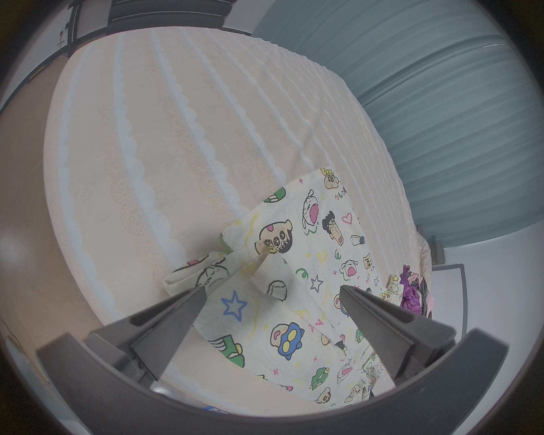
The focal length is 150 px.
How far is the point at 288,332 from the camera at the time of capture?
139 mm

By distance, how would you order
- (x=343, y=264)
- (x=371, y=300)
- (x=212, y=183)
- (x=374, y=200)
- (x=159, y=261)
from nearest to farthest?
(x=371, y=300), (x=159, y=261), (x=212, y=183), (x=343, y=264), (x=374, y=200)

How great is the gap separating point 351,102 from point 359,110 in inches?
2.71

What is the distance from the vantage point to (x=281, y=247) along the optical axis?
17.1 cm

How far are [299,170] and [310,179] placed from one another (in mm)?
22

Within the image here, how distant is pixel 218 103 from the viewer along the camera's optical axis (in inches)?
6.64

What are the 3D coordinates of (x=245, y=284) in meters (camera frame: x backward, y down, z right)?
(-0.130, 0.063, -0.024)

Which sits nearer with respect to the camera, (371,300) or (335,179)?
(371,300)

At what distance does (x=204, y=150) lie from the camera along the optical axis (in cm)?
14.6

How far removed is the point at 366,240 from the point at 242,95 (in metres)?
0.388

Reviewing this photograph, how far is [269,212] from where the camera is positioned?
0.560 feet

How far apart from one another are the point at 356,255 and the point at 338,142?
0.286m

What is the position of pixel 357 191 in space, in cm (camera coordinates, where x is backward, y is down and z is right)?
(-33.0, -6.4, 21.2)

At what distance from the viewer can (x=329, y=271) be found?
21.2 cm

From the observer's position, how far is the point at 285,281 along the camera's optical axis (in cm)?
13.8

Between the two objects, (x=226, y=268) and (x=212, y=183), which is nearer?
(x=226, y=268)

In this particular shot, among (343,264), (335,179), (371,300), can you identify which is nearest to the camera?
(371,300)

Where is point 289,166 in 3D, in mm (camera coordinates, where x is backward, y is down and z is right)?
(-212, -77, 27)

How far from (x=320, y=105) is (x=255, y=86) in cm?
22.9

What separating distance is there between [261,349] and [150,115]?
0.916ft

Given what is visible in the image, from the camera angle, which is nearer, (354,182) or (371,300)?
(371,300)

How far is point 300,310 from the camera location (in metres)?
0.144

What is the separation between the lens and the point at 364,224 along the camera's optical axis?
0.315 m
